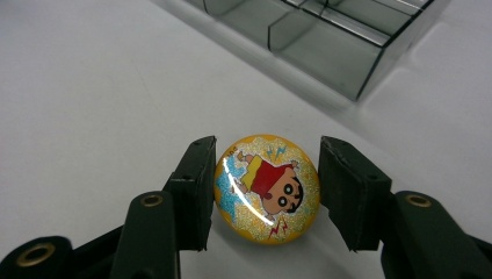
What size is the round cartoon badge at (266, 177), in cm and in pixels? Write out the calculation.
Actual size: about 3.7 cm
Edges: (266, 135), (266, 243)
Apparent size = 243 - 135 = 108 px
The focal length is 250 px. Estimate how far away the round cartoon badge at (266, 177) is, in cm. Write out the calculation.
Depth = focal length * actual size / apparent size = 250 * 3.7 / 108 = 8.6 cm
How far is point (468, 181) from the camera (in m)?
0.116
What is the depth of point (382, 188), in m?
0.065
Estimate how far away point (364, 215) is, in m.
0.067
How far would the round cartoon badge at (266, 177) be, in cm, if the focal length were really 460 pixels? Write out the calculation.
Depth = focal length * actual size / apparent size = 460 * 3.7 / 108 = 15.8 cm
